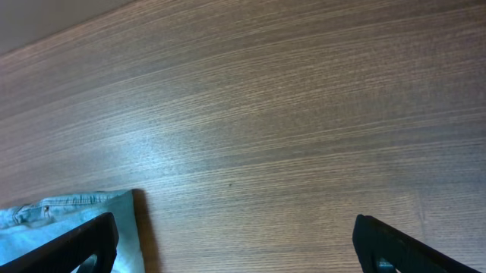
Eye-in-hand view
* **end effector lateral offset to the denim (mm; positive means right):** -283
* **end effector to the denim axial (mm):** 180
